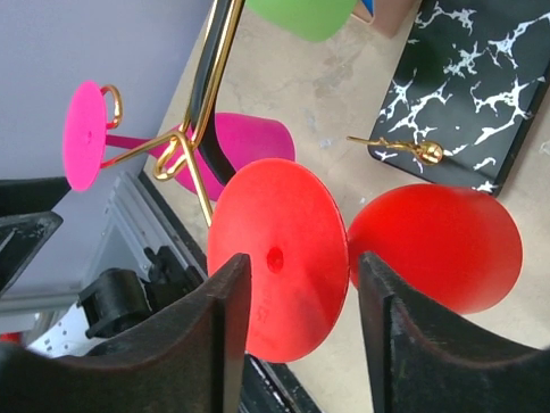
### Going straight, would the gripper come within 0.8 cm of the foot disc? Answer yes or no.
no

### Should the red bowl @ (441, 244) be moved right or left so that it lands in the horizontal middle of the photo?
left

